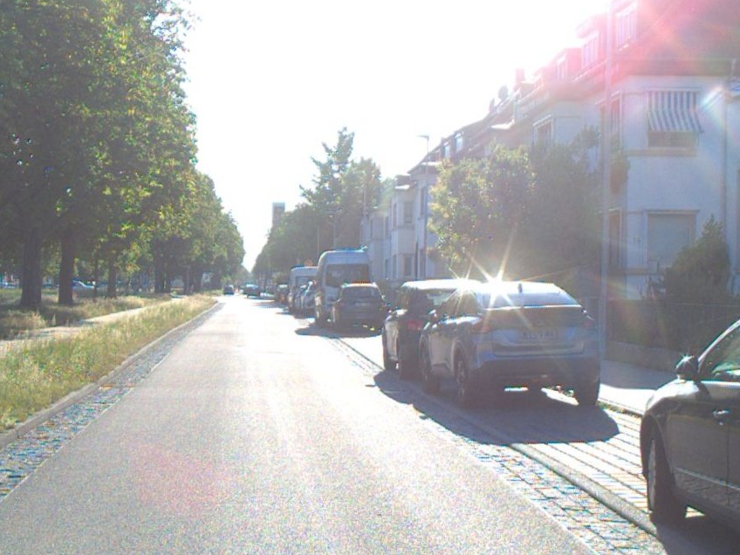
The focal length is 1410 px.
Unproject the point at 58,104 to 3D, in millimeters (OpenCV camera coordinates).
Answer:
(-7856, -4154, 35029)

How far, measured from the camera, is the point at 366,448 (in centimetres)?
1333

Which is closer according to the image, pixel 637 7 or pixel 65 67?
pixel 65 67

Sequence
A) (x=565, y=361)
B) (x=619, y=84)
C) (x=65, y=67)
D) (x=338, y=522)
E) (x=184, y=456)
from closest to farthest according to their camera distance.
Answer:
(x=338, y=522)
(x=184, y=456)
(x=565, y=361)
(x=65, y=67)
(x=619, y=84)

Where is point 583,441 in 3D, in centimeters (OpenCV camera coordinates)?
(211, 155, 1416)

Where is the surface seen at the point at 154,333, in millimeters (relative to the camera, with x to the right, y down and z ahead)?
(-5645, 1410, 36725)

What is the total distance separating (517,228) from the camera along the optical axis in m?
37.3

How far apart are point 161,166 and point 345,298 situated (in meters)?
13.0

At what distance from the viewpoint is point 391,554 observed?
812cm

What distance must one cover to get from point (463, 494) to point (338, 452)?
250 cm

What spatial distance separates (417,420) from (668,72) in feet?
78.5

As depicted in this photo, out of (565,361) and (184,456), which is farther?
(565,361)

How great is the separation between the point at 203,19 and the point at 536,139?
1143 centimetres

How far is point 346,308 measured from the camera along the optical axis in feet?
146

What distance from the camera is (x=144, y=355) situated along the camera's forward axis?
2991cm

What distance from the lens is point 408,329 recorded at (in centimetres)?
2353

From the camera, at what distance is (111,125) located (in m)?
39.6

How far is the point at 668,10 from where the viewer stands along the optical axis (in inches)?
1529

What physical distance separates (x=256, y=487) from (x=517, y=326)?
7.90 metres

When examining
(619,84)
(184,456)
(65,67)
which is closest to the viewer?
(184,456)

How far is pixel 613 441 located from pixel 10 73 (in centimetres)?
2343

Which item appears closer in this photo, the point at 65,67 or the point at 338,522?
the point at 338,522

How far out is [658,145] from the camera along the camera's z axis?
38.4 m
